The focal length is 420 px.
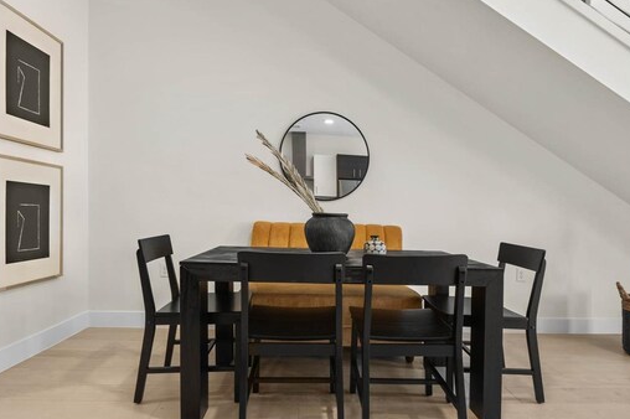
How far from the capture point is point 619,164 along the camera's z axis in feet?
9.84

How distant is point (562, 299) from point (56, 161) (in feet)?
13.6

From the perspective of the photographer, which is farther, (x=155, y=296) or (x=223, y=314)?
(x=155, y=296)

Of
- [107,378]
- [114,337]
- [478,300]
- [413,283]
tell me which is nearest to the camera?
[413,283]

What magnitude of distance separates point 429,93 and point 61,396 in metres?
3.27

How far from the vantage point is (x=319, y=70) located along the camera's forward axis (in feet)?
11.5

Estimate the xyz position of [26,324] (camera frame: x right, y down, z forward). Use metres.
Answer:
(-1.89, 0.75, 2.82)

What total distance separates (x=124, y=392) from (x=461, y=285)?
6.15 ft

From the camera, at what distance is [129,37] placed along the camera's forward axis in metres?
3.51

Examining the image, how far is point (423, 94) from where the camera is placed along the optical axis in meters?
3.49

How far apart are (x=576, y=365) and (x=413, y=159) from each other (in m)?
1.88

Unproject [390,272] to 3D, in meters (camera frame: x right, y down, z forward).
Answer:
(0.31, 0.26, 1.73)

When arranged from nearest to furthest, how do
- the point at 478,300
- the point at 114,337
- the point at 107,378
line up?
1. the point at 478,300
2. the point at 107,378
3. the point at 114,337

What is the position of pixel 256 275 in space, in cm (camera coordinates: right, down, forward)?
(-24, 27, 173)

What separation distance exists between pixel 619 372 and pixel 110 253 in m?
3.82

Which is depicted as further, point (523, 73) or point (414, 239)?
point (414, 239)

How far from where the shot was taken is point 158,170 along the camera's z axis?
3.53m

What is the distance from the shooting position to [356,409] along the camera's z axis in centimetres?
213

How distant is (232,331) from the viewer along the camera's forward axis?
2581 millimetres

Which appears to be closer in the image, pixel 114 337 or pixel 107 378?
pixel 107 378

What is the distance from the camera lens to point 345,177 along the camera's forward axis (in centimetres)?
352

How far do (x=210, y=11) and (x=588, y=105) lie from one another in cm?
298

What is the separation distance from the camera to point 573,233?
3.47m
